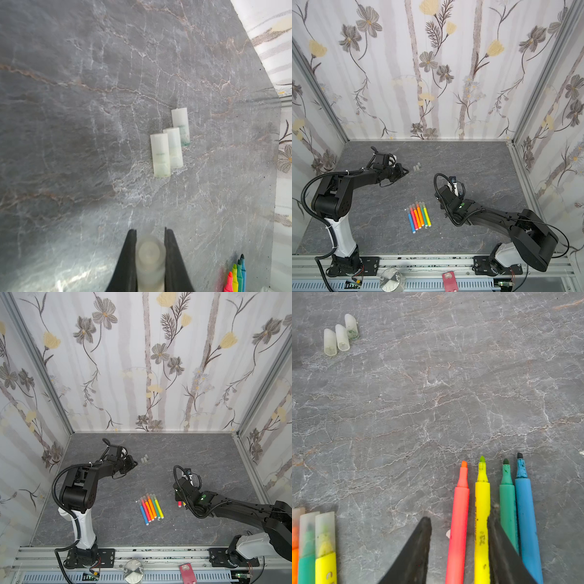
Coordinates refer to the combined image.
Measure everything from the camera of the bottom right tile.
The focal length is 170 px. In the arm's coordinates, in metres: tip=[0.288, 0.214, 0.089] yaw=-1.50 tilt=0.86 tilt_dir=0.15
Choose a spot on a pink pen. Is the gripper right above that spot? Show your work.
Pink pen: at (459, 519)
Going straight down, the gripper lands at: (462, 517)
Offset right in the picture ≈ -0.002 m
Offset up in the picture ≈ -0.002 m
Picture right, in the arm's axes = (cos(yaw), sin(yaw)) = (cos(-1.50), sin(-1.50)) = (0.071, -0.997)
Picture up, in the arm's axes = (-sin(yaw), cos(yaw)) = (0.997, 0.071)
Move = offset right · picture right + offset up · picture up = -0.002 · (0.071, -0.997) + (-0.002) · (0.997, 0.071) = (-0.002, 0.002) m
Target = tip + move = (0.288, 0.214) + (-0.002, 0.002) = (0.286, 0.216) m
Distance to move = √((-0.002)² + 0.002²) = 0.003 m
Lined up (within 0.02 m)? 0.003 < 0.02, so yes
